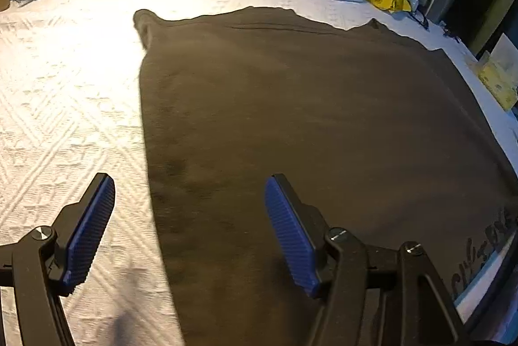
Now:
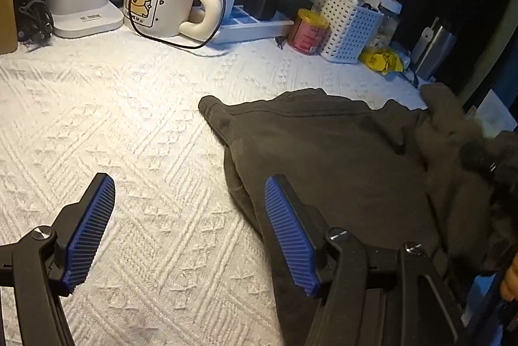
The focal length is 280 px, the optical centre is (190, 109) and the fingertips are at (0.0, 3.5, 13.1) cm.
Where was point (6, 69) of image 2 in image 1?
out of view
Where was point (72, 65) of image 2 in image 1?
[62, 11]
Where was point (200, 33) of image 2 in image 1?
out of view
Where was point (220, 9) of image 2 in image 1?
out of view
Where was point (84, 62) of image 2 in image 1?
[75, 7]
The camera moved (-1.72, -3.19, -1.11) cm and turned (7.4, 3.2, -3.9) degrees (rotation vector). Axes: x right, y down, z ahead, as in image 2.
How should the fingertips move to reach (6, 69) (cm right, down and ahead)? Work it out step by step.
Match in image 1: out of view, so can't triangulate
Depth by eye ≈ 24.0 cm
Right of the camera ≈ -19.0 cm
Down from the camera ≈ -4.2 cm
Offset = (right, down, depth) - fingertips = (-19.0, -4.2, 24.0) - (0.0, 3.5, 13.1) = (-19.0, -7.7, 10.9) cm
Between the fingers? no
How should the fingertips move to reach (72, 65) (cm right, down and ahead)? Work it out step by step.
Match in image 1: (62, 11)
Lens distortion: too large to triangulate
Depth by eye ≈ 27.0 cm
Right of the camera ≈ -12.3 cm
Down from the camera ≈ -4.6 cm
Offset = (right, down, depth) - fingertips = (-12.3, -4.6, 27.0) - (0.0, 3.5, 13.1) = (-12.3, -8.1, 13.9) cm
Between the fingers? no
